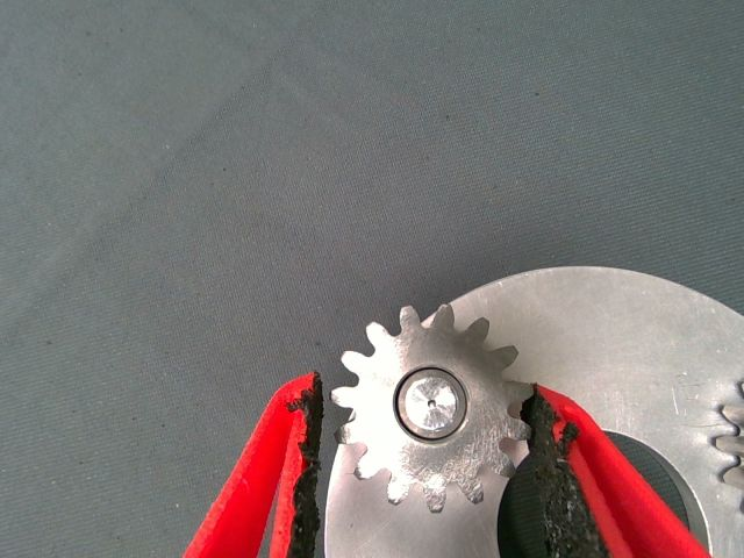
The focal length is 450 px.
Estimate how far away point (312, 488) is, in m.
0.075
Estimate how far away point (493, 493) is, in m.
0.108
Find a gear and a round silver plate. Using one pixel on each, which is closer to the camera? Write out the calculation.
Gear: pixel (433, 398), depth ≈ 8.6 cm
Round silver plate: pixel (646, 351), depth ≈ 11.1 cm
Comparison: 8.6 < 11.1
Closer: gear
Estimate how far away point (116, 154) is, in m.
0.144
